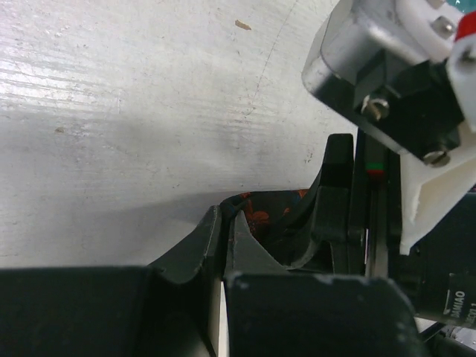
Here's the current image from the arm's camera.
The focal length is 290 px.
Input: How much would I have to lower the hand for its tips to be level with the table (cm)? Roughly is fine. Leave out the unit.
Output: 4
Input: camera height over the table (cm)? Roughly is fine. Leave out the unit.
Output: 16
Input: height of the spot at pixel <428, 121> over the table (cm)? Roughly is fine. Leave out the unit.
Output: 13
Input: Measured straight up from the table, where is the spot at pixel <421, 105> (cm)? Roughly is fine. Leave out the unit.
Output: 13
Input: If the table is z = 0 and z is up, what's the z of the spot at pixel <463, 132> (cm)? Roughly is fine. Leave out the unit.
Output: 13
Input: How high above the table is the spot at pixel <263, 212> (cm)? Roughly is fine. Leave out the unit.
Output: 3
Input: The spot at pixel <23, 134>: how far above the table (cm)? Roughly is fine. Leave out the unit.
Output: 0
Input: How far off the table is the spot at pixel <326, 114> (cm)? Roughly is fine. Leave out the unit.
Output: 0
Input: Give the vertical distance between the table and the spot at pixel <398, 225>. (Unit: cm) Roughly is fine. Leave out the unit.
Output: 12
